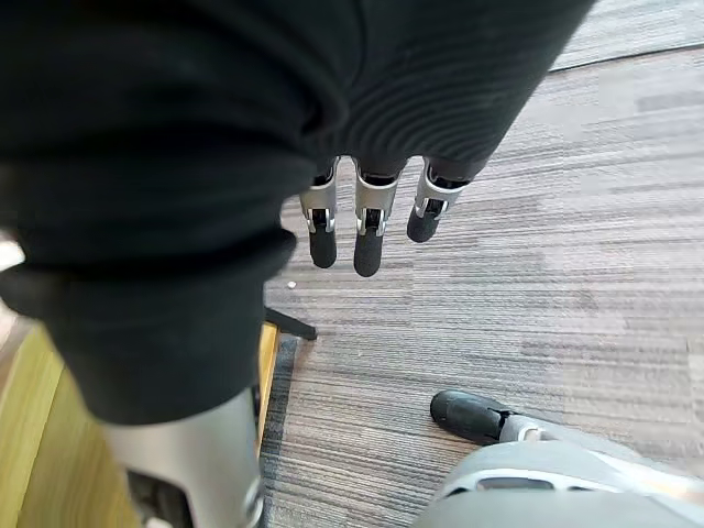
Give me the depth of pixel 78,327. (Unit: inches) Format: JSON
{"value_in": 1.8}
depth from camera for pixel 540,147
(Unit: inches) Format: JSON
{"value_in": 23.3}
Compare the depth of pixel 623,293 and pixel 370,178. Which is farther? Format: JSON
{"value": "pixel 623,293"}
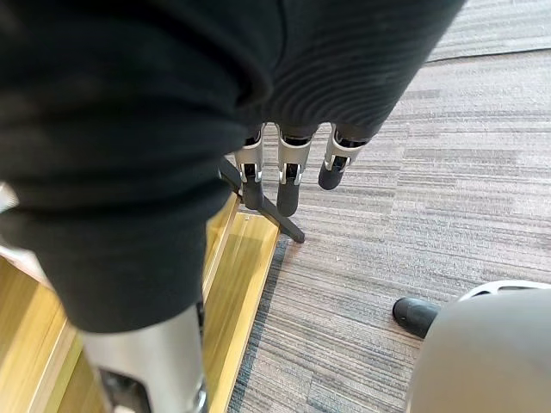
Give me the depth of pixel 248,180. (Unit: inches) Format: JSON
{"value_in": 5.7}
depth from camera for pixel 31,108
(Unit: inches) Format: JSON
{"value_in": 1.4}
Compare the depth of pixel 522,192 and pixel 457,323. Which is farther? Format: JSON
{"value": "pixel 522,192"}
